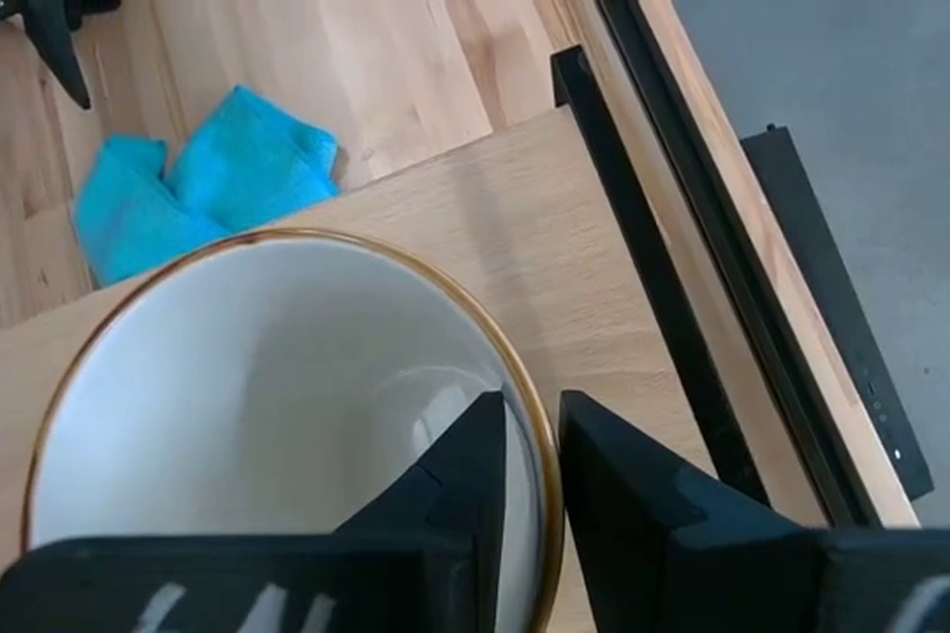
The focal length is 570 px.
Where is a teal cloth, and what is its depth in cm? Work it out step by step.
Location: (252, 167)
Edges: (76, 224), (319, 129)
Apparent size = √((319 − 76)² + (224 − 129)²) = 261 px
Actual size ≈ 18.8 cm
Distance = focal length × actual size / apparent size = 570 × 18.8 / 261 = 41.1 cm
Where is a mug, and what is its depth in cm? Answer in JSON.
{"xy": [280, 370], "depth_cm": 12.9}
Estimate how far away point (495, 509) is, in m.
0.08
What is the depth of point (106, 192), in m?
0.39
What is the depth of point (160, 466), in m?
0.12
